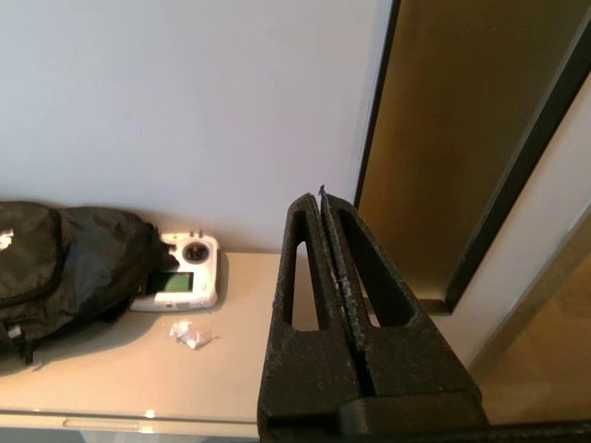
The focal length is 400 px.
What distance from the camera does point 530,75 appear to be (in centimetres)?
57.9

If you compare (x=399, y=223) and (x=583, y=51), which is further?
(x=399, y=223)

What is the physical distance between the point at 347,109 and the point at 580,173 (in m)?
0.408

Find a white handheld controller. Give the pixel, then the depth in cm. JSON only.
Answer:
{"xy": [180, 279], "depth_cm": 71.2}

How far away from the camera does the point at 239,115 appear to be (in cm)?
60.5

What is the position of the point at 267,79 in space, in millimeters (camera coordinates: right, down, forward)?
(-41, -202, 563)

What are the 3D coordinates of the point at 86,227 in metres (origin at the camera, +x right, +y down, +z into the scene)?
(-0.386, 0.011, 0.703)

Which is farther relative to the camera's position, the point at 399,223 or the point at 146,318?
the point at 399,223

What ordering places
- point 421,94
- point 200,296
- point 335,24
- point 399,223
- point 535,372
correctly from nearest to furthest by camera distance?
point 335,24, point 421,94, point 200,296, point 399,223, point 535,372

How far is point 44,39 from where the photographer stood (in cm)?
51.5

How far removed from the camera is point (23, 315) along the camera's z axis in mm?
606

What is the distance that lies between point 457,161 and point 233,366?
20.10 inches

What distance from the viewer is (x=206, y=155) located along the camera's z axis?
659mm

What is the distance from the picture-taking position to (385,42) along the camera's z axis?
0.517 m

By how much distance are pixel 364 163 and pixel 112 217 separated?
464 mm

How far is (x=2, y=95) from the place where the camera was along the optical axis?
0.574m

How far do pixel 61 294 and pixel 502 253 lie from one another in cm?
85.0

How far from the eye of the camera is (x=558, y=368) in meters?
1.588
